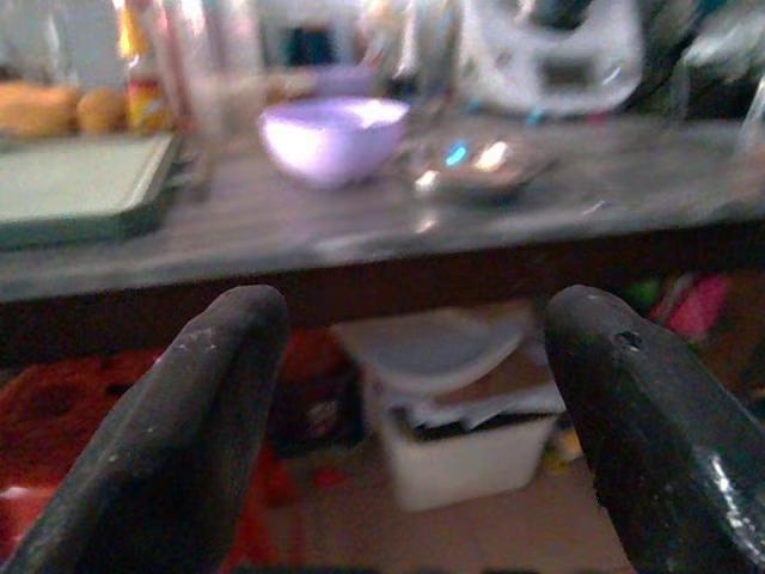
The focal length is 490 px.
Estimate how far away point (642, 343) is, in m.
0.074
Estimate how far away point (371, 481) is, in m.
0.979
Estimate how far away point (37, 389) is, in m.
0.570
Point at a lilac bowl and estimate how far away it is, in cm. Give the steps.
Pixel: (330, 142)
Opposite edges: (264, 142), (399, 142)
Apparent size = 399 − 264 = 135 px
True size ≈ 12.6 cm
Depth = focal length × true size ÷ apparent size = 490 × 12.6 ÷ 135 = 45.7 cm
